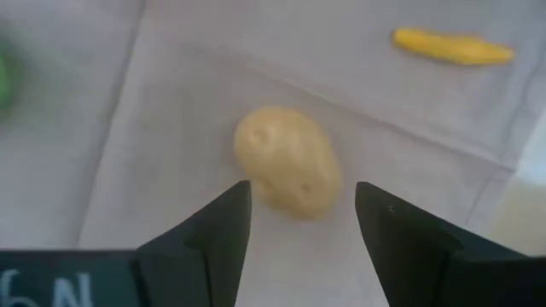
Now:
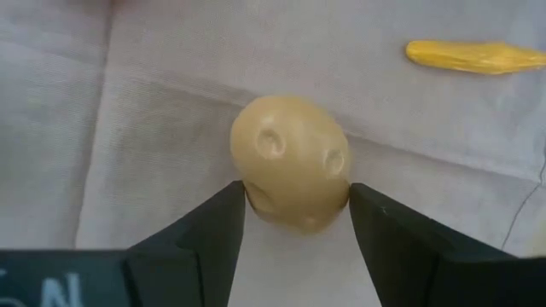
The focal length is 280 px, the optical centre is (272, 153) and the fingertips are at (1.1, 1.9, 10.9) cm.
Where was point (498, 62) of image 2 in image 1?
[472, 53]
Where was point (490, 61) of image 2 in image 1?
[465, 52]
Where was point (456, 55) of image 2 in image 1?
[437, 45]
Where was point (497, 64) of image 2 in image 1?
[471, 55]
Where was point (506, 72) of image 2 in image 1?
[479, 63]
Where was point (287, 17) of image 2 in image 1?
out of view
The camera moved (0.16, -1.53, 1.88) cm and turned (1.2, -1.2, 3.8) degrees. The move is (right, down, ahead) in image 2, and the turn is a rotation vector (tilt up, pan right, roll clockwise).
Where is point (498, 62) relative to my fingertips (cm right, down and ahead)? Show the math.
Same point in image 1: (472, 53)
Lens distortion: small
Without the rotation = (472, 53) rotated by (-1.2, 1.2, -3.8) degrees = (472, 45)
Disparity in x = 472 - 498 = -26 px
Pixels from centre = 472 - 272 = 200 px
Depth = (focal length * move right - pixels from centre * move ahead) / disparity = (280 * 0.16 - 200 * 1.88) / (-26) = (44.8 - 376) / (-26) = -331.2 / (-26) = 12.7 cm
Right of the camera ≈ 10.4 cm
Down from the camera ≈ -4.2 cm
From the fingertips = (right, down, depth) - fingertips = (10.4, -4.2, 12.7) - (1.1, 1.9, 10.9) = (9.3, -6.1, 1.8) cm
Would closing now pinch that exact spot? no
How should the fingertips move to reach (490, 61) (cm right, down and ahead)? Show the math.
Same point in image 1: (465, 52)
Lens distortion: small
Without the rotation = (465, 52) rotated by (-1.2, 1.2, -3.8) degrees = (465, 44)
Disparity in x = 465 - 490 = -25 px
Pixels from centre = 465 - 272 = 193 px
Depth = (focal length * move right - pixels from centre * move ahead) / disparity = (280 * 0.16 - 193 * 1.88) / (-25) = (44.8 - 362.84) / (-25) = -318.04 / (-25) = 12.7 cm
Right of the camera = (x - centre x) * depth / focal length = (490 - 272) * 12.7 / 280 = 9.9 cm
Down from the camera = (y - centre y) * depth / focal length = (61 - 153) * 12.7 / 280 = -4.2 cm
From the fingertips = (right, down, depth) - fingertips = (9.9, -4.2, 12.7) - (1.1, 1.9, 10.9) = (8.8, -6.1, 1.8) cm
Would closing now pinch that exact spot? no
